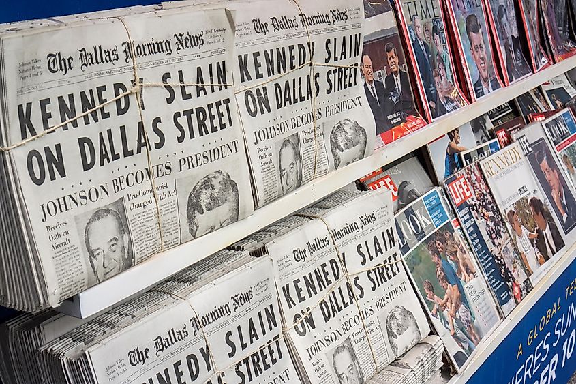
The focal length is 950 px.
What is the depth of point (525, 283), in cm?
204.2
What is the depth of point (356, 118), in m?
1.56
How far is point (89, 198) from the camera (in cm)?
121.1
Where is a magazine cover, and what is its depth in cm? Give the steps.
Location: (446, 277)
Endpoints: (416, 200), (473, 350)
Apparent size = sqrt((473 - 416)^2 + (350 - 200)^2) = 160 px
Physical size: about 31.0 cm
Depth = focal length * physical size / apparent size = 950 * 31.0 / 160 = 184.1 cm
